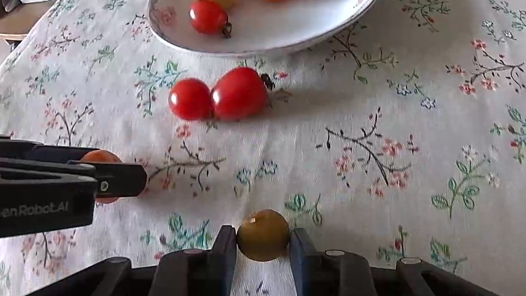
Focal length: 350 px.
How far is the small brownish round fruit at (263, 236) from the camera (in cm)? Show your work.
Real size ≈ 2.1 cm
Edge pixels: (263, 209), (263, 261)
Apparent size = 261 − 209 = 52 px
Distance from the camera = focal length × real size ÷ apparent size = 350 × 2.1 ÷ 52 = 14.1 cm
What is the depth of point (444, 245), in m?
0.155
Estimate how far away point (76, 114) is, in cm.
25.4
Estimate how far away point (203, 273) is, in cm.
9.5
